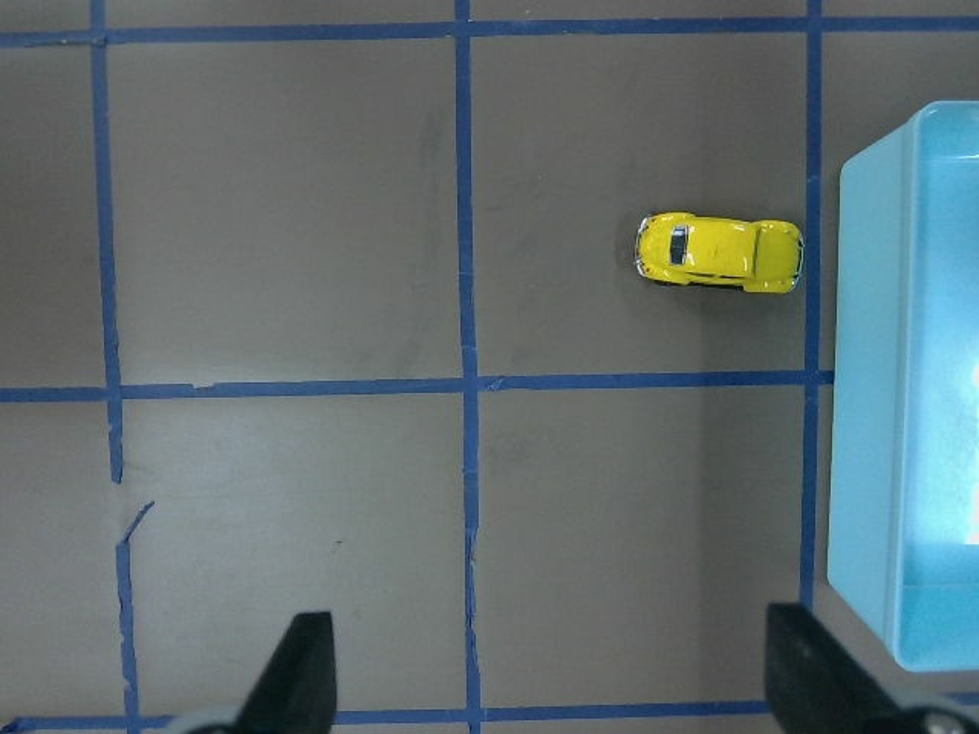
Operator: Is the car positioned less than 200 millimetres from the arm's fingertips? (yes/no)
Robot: no
